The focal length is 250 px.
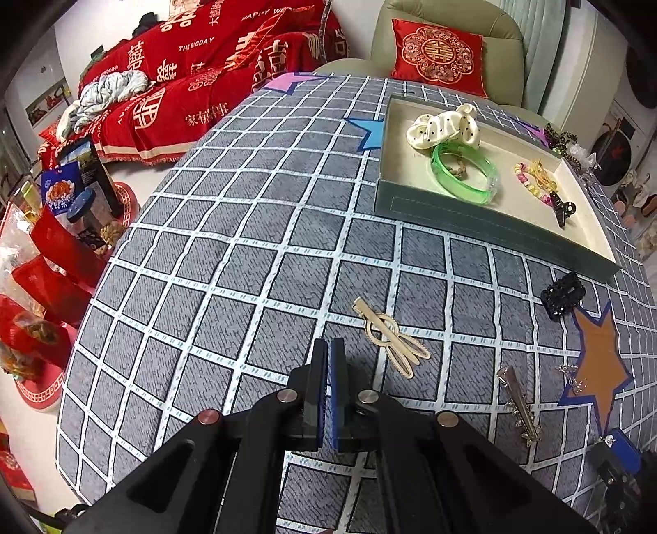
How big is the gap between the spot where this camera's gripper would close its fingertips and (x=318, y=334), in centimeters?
1.7

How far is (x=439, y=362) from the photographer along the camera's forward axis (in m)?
0.136

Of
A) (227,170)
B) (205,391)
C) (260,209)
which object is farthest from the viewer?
(227,170)

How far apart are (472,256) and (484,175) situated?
12.1cm

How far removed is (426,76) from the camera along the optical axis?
27.93 inches

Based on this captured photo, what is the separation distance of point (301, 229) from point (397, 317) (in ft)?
0.306

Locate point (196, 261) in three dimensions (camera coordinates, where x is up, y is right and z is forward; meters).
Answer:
(0.015, -0.101, 0.170)

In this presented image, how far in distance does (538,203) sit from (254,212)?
30.1cm

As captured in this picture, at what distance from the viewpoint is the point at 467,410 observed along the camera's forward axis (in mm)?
120

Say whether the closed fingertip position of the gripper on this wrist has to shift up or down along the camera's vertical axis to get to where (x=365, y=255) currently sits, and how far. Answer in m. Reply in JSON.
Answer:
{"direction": "up", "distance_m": 0.052}

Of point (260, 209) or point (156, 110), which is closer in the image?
point (260, 209)

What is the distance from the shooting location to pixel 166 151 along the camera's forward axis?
3.326 feet

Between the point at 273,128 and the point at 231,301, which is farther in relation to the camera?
the point at 273,128

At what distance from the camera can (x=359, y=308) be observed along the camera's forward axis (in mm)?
153

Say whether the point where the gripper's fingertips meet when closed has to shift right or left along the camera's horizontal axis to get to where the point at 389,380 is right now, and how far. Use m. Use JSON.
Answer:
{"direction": "right", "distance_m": 0.033}

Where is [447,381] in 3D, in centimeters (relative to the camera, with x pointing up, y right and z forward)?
(-5.9, 6.8, 13.0)

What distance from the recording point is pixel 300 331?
14.7cm

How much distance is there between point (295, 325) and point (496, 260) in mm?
161

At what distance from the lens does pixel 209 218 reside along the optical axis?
0.626ft

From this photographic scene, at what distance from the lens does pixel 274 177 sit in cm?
21.7

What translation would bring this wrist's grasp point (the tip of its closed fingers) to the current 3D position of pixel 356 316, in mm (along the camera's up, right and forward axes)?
(14, 15, 21)

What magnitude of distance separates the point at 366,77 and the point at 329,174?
1.298ft

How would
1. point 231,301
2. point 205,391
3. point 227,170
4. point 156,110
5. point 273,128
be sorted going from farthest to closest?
point 156,110, point 273,128, point 227,170, point 231,301, point 205,391

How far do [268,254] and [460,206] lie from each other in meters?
0.141

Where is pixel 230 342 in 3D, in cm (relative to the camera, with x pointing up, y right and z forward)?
(-3.7, -6.1, 14.2)

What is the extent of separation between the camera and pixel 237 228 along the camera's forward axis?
18.6 cm

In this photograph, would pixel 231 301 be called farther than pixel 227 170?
No
